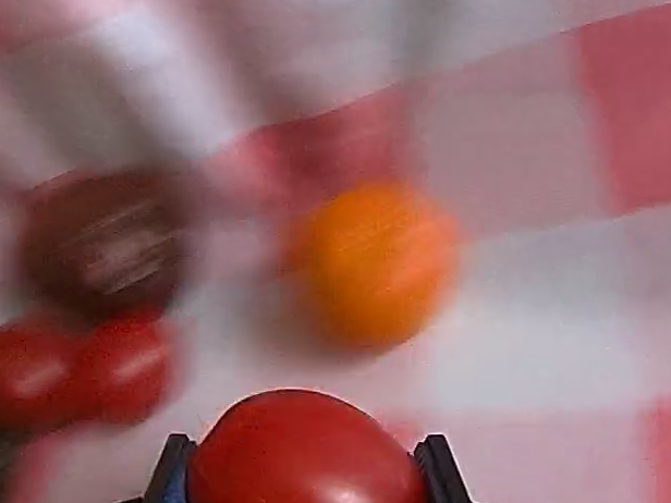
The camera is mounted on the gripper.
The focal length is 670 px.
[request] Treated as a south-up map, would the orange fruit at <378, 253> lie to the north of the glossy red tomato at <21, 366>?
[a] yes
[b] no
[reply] b
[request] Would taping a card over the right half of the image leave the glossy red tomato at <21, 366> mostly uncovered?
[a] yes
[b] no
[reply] a
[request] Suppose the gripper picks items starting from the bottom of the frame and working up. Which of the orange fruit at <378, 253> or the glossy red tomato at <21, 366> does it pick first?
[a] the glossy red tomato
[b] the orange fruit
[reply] a
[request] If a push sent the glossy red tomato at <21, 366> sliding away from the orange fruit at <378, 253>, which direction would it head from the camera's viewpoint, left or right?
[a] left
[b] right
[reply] a
